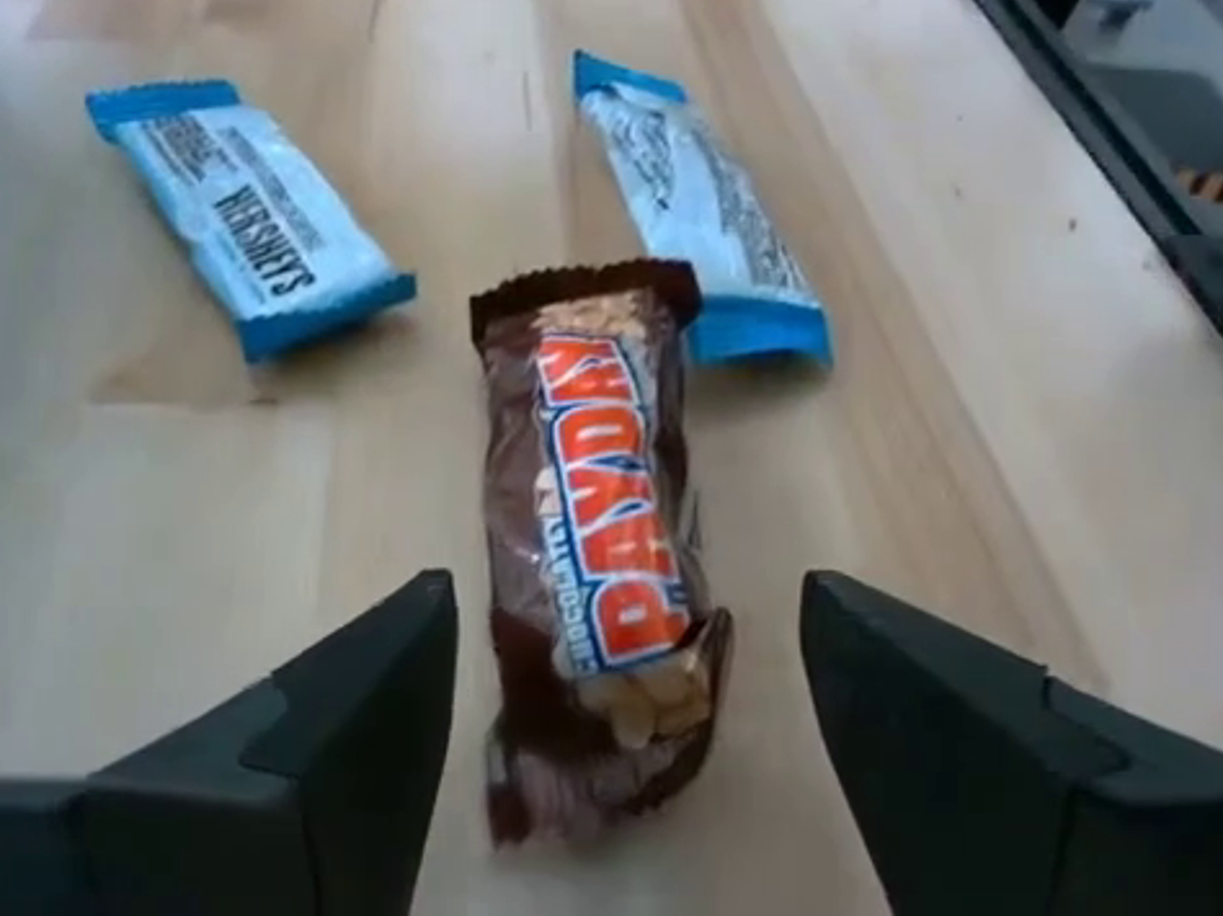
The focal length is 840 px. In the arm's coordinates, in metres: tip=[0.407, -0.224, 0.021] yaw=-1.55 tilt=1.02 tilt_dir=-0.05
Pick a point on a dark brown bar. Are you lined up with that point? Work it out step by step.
Dark brown bar: pixel (597, 545)
Going straight down, the gripper lands at: (633, 605)
Gap right in the image ≈ -0.006 m
Gap up in the image ≈ 0.005 m
Image right, in the arm's axes = (cos(yaw), sin(yaw)) = (cos(-1.55), sin(-1.55)) = (0.021, -1.000)
Image up, in the arm's axes = (-sin(yaw), cos(yaw)) = (1.000, 0.021)
Move = gap right * image right + gap up * image up = -0.006 * (0.021, -1.000) + 0.005 * (1.000, 0.021) = (0.005, 0.006) m
New position = tip + move = (0.407, -0.224) + (0.005, 0.006) = (0.412, -0.218) m
Distance to move = sqrt(0.005^2 + 0.006^2) = 0.008 m
Lined up (within 0.02 m)? 0.008 < 0.02, so yes
